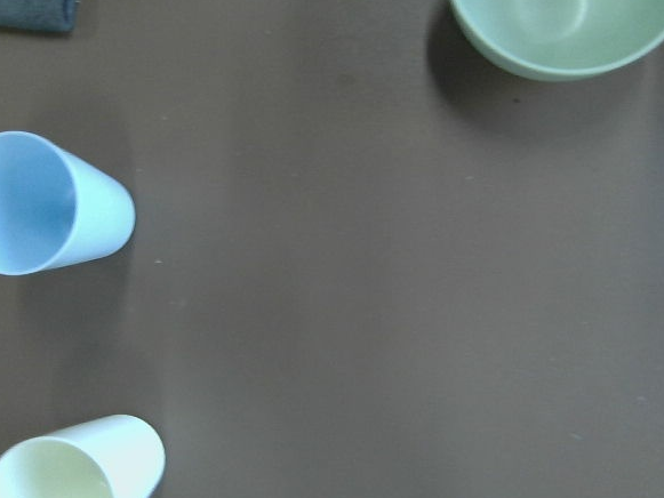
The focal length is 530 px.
So how far away from us is the bowl at (x=565, y=31) in this picture, in m? Round it. Reply in plain English.
The distance from the camera to the bowl at (x=565, y=31) is 0.33 metres.
How far off is point (x=237, y=193) from the bowl at (x=565, y=31), in m? Round it. Reply in plain English.
Between the bowl at (x=565, y=31) and point (x=237, y=193), the distance is 0.23 metres.
depth of point (x=237, y=193)
In m, please. Round it. Reply in plain English.
The camera is separated from point (x=237, y=193) by 0.36 metres.
how about point (x=311, y=442), is it farther than 0.27 metres from the camera
yes
Estimate depth: point (x=321, y=484). In m, please. Round it. Reply in plain English.
The range from the camera to point (x=321, y=484) is 0.34 metres.
How far back from the lens is point (x=1, y=311), in m? Round it. Reply in plain English.
Measured from the camera, point (x=1, y=311) is 0.37 metres away.
